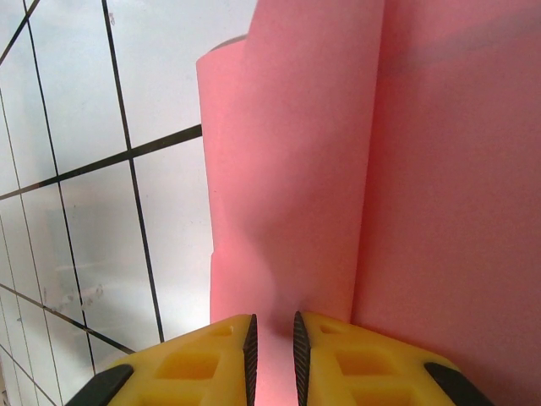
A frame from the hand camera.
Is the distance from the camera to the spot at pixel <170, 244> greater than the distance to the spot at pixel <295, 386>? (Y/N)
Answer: Y.
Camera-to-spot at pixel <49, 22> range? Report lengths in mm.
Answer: 182 mm.
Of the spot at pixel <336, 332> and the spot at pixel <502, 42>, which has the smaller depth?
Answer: The spot at pixel <502, 42>.
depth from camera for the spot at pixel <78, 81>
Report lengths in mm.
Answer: 169 mm.
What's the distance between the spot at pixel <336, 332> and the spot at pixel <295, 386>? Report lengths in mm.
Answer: 31 mm.
